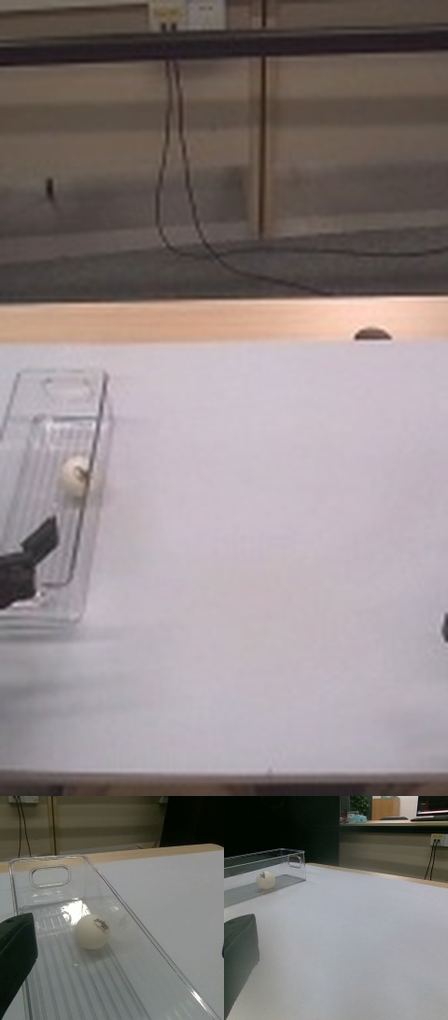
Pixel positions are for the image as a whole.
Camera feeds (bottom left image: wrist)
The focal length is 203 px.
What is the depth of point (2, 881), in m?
0.349
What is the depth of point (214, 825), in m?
1.212
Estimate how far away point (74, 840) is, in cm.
155.8
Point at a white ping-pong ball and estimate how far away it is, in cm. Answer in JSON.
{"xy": [92, 931], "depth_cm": 21.9}
